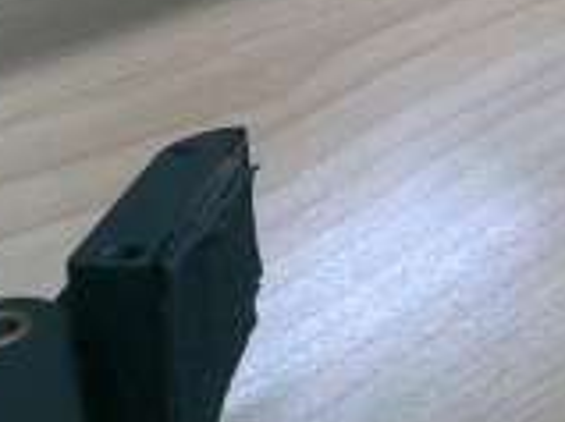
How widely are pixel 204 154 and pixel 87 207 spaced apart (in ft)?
0.23

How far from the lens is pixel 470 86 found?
7.34 inches

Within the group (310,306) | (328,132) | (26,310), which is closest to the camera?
(26,310)

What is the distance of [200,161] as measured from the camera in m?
0.10

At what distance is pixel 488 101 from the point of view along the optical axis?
7.27 inches

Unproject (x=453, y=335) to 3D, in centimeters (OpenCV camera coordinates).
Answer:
(3.5, 2.5, 15.5)

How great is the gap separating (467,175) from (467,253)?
0.02 meters

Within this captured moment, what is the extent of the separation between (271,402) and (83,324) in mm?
73

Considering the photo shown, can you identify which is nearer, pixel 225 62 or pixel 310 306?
pixel 310 306

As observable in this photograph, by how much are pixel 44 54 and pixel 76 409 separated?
0.13 m

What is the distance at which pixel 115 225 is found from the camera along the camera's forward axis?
0.09m

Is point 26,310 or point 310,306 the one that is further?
point 310,306

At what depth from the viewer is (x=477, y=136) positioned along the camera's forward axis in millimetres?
179

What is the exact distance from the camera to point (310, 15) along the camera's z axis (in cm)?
19.4

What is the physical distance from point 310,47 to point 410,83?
26mm

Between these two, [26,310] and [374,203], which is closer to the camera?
[26,310]

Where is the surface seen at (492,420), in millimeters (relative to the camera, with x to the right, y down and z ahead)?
(41, 41, 147)

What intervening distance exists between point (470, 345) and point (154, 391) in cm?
8.9

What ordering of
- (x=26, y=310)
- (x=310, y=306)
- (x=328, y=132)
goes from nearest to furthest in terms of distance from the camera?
(x=26, y=310), (x=310, y=306), (x=328, y=132)

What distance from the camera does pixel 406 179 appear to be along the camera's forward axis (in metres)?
0.17

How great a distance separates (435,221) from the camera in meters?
0.17

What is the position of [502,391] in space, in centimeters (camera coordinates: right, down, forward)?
(4.4, 3.6, 14.9)

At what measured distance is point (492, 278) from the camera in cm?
16.1
